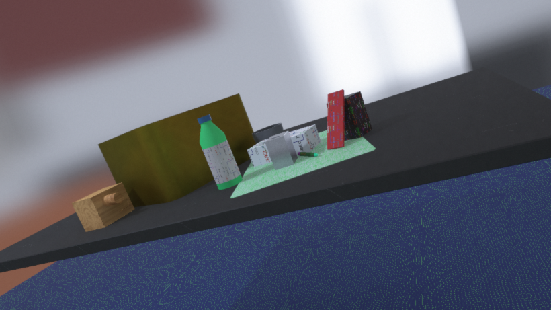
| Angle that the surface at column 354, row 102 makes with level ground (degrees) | 90 |
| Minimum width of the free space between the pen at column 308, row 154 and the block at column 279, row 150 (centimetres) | 0.7 |
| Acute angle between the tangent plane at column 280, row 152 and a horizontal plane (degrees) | 90 |
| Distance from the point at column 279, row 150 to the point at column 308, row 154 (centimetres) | 6.9 |
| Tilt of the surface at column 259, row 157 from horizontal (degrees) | 90 |
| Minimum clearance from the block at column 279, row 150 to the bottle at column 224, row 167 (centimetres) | 8.6 |
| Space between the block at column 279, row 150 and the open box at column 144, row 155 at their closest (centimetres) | 21.6 |
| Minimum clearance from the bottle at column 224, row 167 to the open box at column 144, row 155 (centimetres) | 10.9 |
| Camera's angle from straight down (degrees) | 81 |
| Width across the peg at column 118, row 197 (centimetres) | 2.9 |
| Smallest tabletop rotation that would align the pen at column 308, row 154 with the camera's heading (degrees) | 19 |
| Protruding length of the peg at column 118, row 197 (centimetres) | 4.3 |
